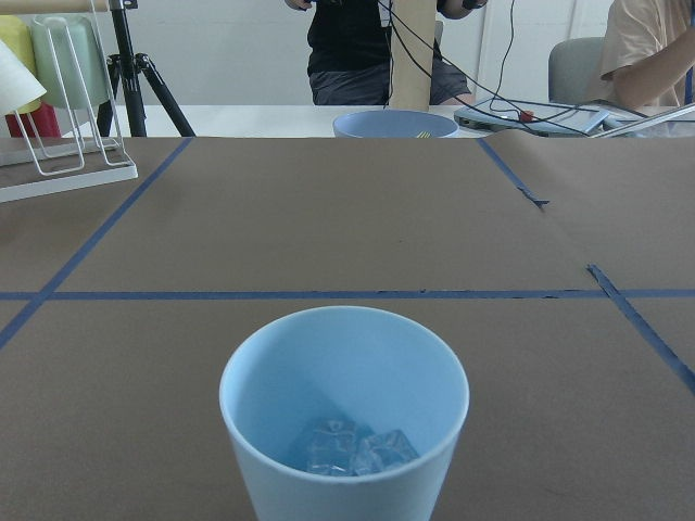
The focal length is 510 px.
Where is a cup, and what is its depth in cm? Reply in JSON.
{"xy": [367, 366], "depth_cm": 19.8}
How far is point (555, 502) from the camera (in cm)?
21.7
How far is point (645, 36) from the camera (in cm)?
128.4
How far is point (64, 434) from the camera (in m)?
0.25
